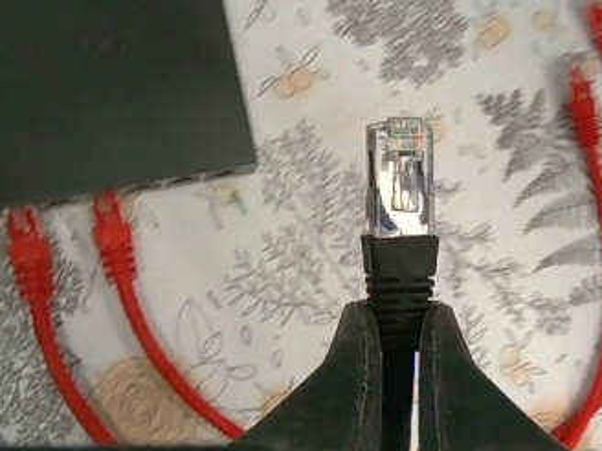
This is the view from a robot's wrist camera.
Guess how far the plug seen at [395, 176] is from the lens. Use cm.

About 13.2cm from the camera.

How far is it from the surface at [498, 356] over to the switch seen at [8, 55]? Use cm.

My estimate is 22.5cm.

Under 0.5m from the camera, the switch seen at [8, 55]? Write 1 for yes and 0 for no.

1

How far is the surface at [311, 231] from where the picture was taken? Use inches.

Its depth is about 11.9in.

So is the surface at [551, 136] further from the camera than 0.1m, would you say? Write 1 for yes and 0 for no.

1

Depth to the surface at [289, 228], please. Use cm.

Estimated at 30.2cm.

